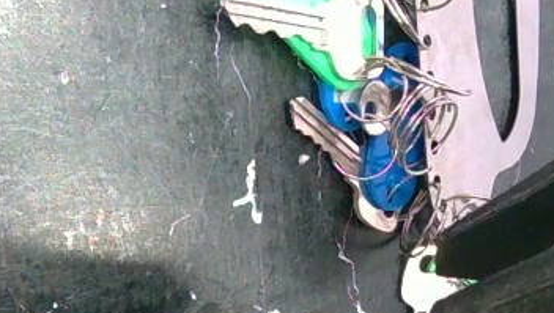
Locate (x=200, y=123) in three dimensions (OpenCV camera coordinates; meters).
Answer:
(-0.018, -0.007, 0.161)

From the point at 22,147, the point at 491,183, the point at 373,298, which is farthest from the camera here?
the point at 491,183

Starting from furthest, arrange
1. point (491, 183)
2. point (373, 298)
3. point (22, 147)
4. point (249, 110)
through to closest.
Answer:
point (491, 183) > point (373, 298) > point (249, 110) > point (22, 147)

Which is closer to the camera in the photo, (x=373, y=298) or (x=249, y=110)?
(x=249, y=110)

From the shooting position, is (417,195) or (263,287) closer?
(263,287)

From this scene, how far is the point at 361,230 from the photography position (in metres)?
0.20

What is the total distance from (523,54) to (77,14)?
16.5cm

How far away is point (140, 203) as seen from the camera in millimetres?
152

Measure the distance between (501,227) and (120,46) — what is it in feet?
0.35

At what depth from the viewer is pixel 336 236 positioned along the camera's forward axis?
0.19 meters

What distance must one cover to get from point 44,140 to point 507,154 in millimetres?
162

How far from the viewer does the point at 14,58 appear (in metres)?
0.13

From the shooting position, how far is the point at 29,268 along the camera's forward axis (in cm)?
13.5

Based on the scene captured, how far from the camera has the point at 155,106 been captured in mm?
153

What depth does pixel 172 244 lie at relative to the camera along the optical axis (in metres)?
0.16

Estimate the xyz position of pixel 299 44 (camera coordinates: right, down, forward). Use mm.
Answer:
(6, -27, 172)

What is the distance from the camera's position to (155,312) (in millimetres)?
155

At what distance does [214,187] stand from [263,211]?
0.66 inches

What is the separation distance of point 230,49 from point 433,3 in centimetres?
6.7

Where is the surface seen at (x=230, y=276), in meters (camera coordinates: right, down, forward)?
(-0.012, 0.030, 0.169)

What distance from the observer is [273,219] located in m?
0.18

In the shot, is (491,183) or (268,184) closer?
(268,184)

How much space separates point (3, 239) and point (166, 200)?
0.04 m
